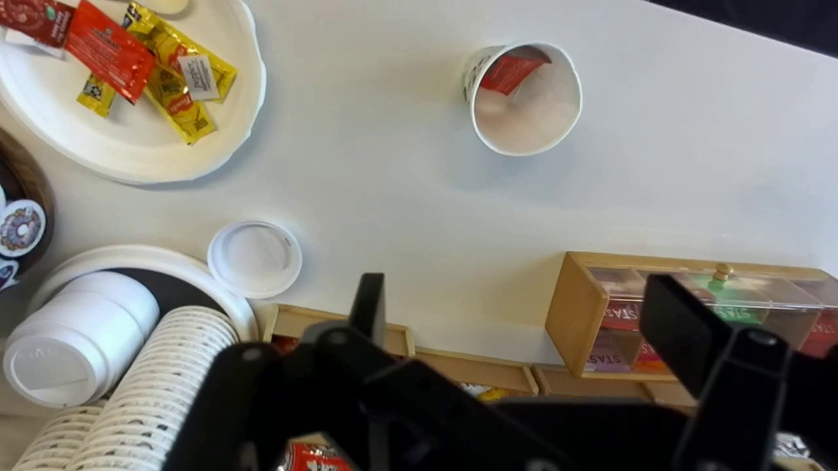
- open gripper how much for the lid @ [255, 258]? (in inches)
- About 3.7 in.
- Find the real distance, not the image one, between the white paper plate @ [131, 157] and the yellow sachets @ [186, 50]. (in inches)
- About 4.5 in.
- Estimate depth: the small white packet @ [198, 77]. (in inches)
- About 16.7 in.
